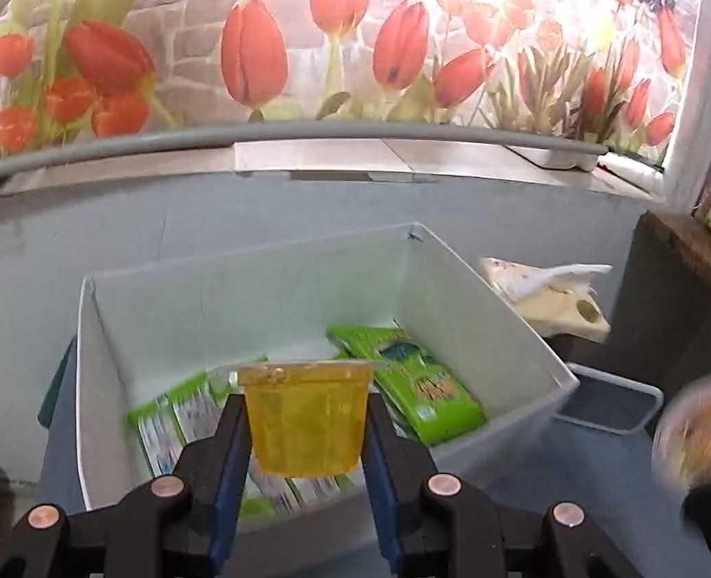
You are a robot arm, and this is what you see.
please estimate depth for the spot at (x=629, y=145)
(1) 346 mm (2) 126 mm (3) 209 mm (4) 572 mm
(4)

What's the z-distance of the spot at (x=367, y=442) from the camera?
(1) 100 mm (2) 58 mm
(1)

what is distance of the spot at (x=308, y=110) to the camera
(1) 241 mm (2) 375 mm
(2)

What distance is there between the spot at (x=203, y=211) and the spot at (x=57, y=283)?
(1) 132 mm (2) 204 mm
(2)

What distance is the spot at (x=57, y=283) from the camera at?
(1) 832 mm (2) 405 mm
(2)

